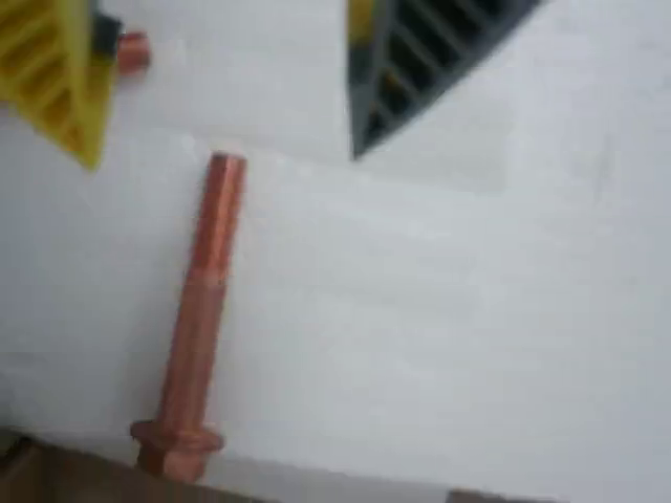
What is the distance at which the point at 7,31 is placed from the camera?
73mm

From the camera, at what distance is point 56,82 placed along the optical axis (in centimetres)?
8.4

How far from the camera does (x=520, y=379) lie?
20.6cm

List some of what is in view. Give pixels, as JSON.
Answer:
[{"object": "copper bolt", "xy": [198, 315]}]

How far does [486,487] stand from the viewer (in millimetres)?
198

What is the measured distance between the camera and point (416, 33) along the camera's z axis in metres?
0.08

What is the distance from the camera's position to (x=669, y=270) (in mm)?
201

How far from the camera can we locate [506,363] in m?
0.21

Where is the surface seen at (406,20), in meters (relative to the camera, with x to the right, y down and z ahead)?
(0.011, -0.036, 0.075)

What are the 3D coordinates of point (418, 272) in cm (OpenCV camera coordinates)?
(3.7, 0.9, 21.1)

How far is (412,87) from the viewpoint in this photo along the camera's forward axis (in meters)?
0.08
